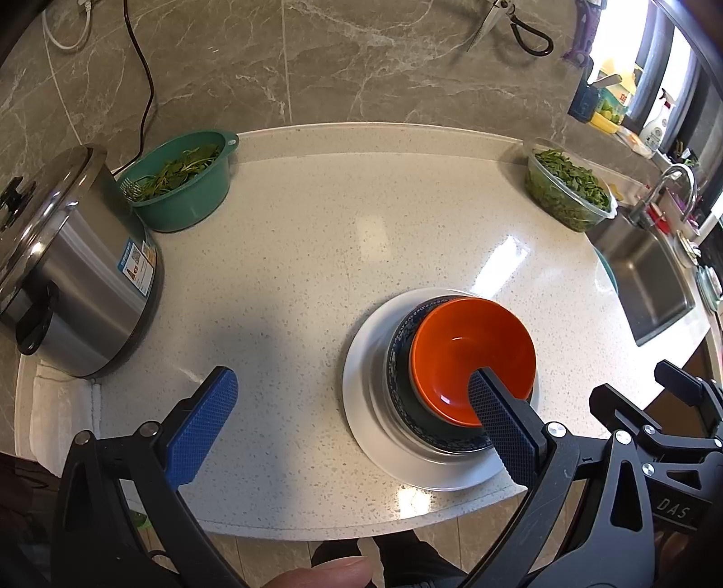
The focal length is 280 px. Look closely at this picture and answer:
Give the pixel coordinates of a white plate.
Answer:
(362,407)

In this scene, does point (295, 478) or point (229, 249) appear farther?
point (229, 249)

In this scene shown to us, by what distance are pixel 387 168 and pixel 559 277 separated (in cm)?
29.3

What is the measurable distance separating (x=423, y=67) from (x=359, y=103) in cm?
12.2

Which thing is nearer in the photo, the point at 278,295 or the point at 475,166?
the point at 278,295

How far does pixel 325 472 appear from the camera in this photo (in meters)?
0.187

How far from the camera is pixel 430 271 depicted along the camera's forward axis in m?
0.292

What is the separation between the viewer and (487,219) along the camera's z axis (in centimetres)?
34.4

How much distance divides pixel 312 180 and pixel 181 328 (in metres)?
0.248

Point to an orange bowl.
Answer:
(472, 355)

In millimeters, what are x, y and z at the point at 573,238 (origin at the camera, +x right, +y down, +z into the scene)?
(368, -90, 354)

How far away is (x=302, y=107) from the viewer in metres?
0.372

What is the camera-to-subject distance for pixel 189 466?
0.061 meters

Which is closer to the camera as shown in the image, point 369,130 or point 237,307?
point 237,307

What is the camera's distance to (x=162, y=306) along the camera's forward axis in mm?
247

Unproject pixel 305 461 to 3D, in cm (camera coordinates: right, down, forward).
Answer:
(-3.9, 13.5, 19.0)

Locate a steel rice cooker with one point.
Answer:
(68, 272)

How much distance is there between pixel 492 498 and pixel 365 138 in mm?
508

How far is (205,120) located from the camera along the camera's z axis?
35.5cm

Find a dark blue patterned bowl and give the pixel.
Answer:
[400, 394]

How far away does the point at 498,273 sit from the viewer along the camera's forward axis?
0.972ft
